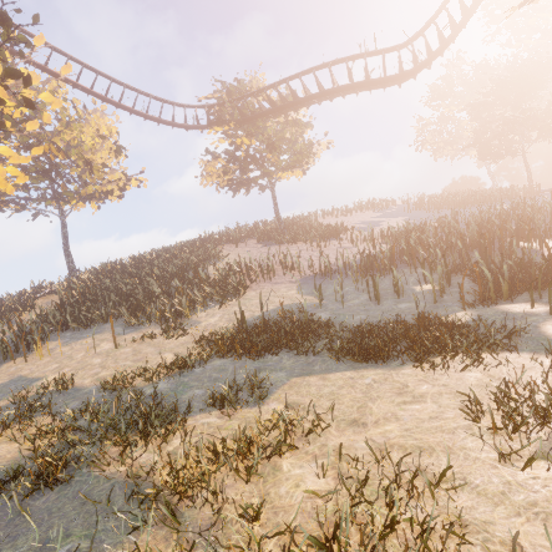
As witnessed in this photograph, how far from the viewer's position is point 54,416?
7.66 meters

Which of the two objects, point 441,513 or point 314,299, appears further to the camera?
point 314,299

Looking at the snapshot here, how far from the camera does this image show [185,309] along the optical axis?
14.4 metres

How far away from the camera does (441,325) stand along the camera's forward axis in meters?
9.10

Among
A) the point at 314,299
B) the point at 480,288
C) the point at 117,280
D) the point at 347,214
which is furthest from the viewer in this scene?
the point at 347,214

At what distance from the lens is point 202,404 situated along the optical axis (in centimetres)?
753

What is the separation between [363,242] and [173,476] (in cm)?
1903

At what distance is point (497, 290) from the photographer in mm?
10543

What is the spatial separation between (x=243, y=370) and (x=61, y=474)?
4034 millimetres

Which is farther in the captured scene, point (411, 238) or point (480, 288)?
point (411, 238)

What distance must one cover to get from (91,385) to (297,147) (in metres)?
20.4

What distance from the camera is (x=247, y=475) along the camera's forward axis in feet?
16.0

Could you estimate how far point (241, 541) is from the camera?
3.87m

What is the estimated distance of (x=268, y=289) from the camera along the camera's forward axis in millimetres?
16615

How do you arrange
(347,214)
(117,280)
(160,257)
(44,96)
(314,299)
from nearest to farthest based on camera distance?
(314,299)
(44,96)
(117,280)
(160,257)
(347,214)

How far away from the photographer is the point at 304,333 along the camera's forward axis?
1062 centimetres

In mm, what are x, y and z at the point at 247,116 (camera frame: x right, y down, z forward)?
(-1923, -10542, 25778)

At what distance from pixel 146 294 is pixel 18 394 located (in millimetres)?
8760

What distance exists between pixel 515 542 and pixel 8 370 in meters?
13.7

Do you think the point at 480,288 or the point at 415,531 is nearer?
the point at 415,531

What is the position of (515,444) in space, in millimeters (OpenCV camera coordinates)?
(2771, 1942, 4776)

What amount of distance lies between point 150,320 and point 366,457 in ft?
37.3

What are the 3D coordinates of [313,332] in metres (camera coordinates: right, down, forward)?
(0.97, 1.45, 10.59)
